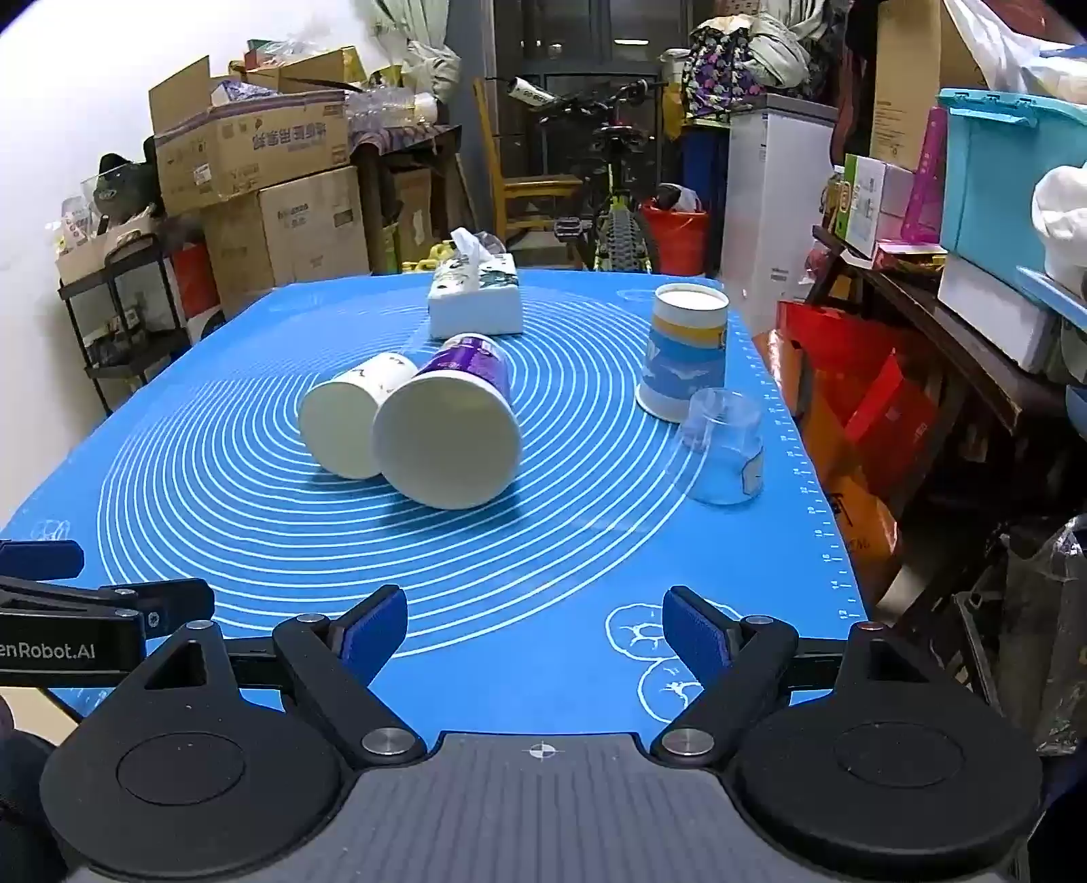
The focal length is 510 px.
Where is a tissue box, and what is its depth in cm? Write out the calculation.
Location: (462, 305)
Edges: (427, 299), (519, 292)
Apparent size = √((519 − 427)² + (299 − 292)²) = 92 px
Actual size ≈ 8.6 cm
Distance from the camera = focal length × actual size ÷ apparent size = 510 × 8.6 ÷ 92 = 47.7 cm
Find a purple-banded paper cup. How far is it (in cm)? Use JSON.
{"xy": [447, 433], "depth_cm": 25.9}
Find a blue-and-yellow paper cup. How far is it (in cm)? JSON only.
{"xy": [685, 350], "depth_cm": 32.0}
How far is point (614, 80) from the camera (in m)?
2.29
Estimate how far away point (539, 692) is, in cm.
19.6
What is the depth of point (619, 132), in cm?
87.7
